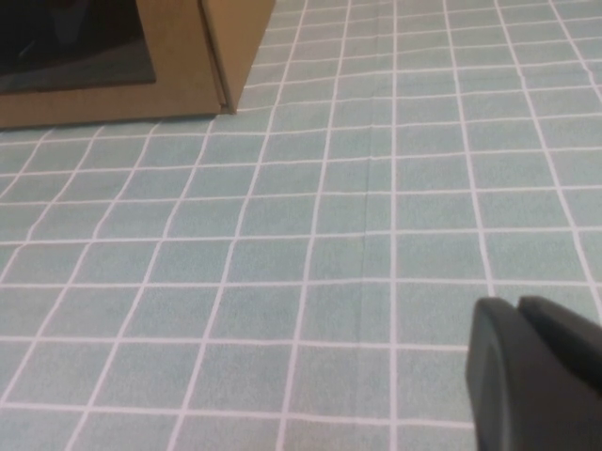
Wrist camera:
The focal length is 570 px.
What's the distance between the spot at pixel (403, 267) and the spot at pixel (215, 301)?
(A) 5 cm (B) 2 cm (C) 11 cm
(C) 11 cm
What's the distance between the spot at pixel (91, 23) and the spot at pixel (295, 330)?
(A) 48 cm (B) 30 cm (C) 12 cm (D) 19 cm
(B) 30 cm
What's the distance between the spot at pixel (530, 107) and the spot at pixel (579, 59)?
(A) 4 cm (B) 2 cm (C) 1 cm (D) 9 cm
(D) 9 cm
